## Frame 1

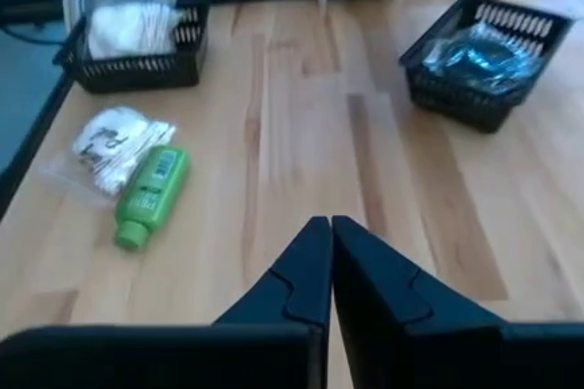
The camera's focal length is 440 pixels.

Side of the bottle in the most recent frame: left.
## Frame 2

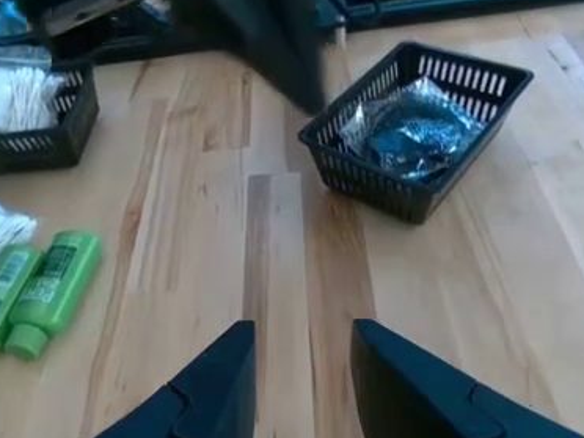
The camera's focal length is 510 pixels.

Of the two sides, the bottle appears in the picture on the left.
